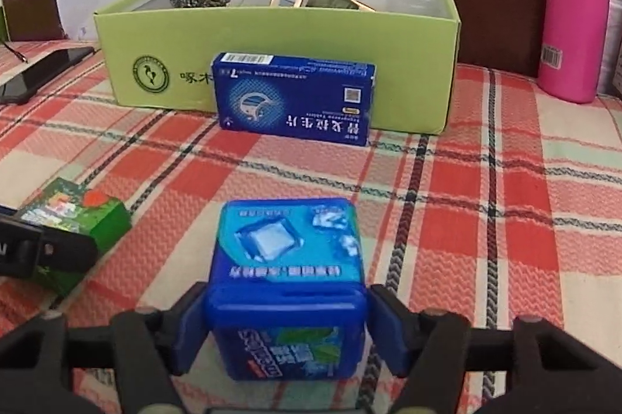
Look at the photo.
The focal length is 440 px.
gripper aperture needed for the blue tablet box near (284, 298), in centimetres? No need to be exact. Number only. 5
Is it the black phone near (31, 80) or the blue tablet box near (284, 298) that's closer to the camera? blue tablet box
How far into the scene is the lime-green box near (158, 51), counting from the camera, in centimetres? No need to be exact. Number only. 32
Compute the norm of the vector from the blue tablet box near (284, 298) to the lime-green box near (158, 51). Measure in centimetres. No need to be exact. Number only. 26
